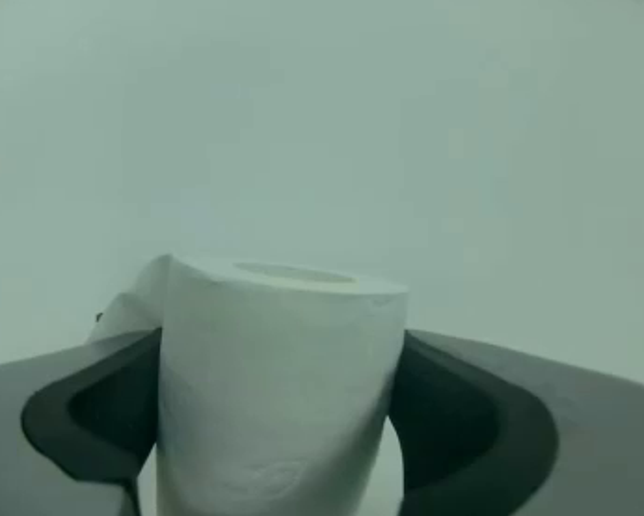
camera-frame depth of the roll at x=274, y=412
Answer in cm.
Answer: approximately 6 cm
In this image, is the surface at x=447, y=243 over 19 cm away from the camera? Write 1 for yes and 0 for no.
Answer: 1
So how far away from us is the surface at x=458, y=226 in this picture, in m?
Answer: approximately 0.35 m
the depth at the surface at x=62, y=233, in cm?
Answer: approximately 29 cm
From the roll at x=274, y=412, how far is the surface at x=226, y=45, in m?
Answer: approximately 0.45 m
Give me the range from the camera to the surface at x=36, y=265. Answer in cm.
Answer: approximately 29 cm
